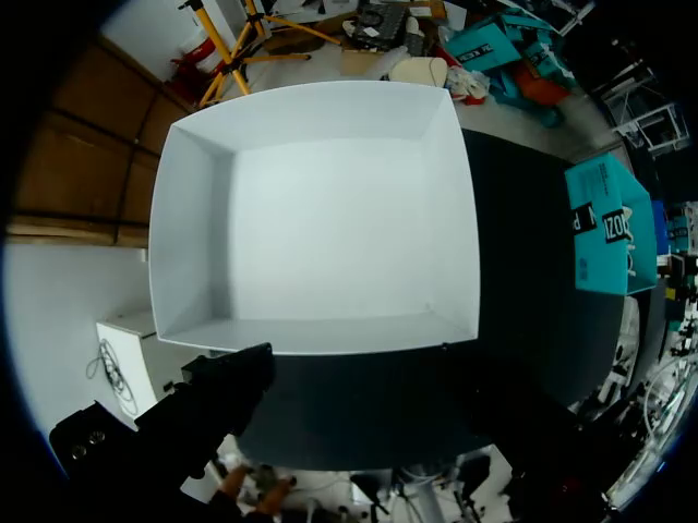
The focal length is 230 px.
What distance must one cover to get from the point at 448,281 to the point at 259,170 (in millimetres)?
338

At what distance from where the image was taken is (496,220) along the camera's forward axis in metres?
0.347

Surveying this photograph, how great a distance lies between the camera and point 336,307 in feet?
1.128

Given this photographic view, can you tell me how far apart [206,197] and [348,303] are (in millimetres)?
297

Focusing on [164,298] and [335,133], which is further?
[335,133]

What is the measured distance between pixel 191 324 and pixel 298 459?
1.147ft

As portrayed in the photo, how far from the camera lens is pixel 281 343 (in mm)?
233

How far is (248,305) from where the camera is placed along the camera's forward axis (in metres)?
0.342

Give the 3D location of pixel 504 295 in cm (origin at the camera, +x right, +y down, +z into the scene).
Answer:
(26.7, 5.1, 34.9)

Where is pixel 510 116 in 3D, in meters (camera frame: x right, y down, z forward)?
(1.124, -1.095, 1.105)

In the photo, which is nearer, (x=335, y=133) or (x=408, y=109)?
(x=408, y=109)

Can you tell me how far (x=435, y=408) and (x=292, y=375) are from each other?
265 mm

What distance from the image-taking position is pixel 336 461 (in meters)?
0.349

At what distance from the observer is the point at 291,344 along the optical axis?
0.750ft

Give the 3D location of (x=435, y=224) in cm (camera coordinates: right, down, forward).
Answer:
(11.5, -6.1, 31.4)

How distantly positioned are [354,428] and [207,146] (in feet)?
1.836

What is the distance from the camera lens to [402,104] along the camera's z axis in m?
0.240

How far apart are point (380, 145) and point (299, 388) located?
16.86 inches

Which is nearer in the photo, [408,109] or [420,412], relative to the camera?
[408,109]

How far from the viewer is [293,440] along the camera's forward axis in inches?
13.69

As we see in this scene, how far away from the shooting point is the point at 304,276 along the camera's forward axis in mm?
342

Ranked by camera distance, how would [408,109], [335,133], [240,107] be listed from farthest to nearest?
[335,133]
[408,109]
[240,107]

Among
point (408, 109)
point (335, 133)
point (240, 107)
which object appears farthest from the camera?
point (335, 133)
